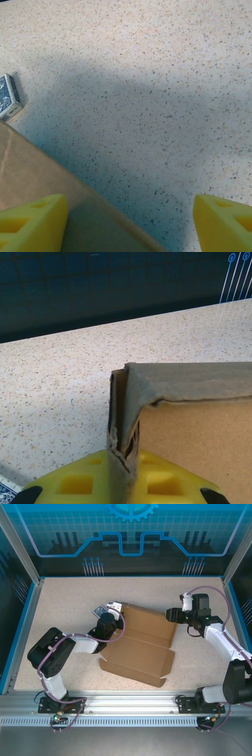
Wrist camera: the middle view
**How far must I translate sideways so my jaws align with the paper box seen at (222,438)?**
Right: 58 mm.

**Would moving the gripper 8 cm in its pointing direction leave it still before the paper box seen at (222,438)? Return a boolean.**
False

